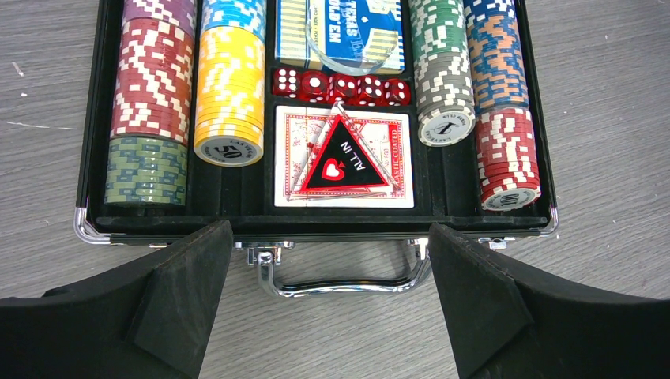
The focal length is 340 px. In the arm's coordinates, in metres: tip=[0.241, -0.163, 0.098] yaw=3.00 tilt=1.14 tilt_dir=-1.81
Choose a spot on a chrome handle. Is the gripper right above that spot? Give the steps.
Chrome handle: at (400, 284)
Going straight down, the gripper lands at: (308, 244)
Error right in the picture ≈ 0.067 m
Error up in the picture ≈ -0.024 m
Picture right, in the arm's axes = (cos(yaw), sin(yaw)) = (cos(3.00), sin(3.00)) = (-0.990, 0.141)
Picture up, in the arm's axes = (-sin(yaw), cos(yaw)) = (-0.141, -0.990)
Move = error right · picture right + error up · picture up = 0.067 · (-0.990, 0.141) + (-0.024) · (-0.141, -0.990) = (-0.063, 0.033) m
Target = tip + move = (0.241, -0.163) + (-0.063, 0.033) = (0.178, -0.130) m
Distance to move = √((-0.063)² + 0.033²) = 0.071 m
Lined up (within 0.02 m)? 0.071 ≥ 0.02, so no
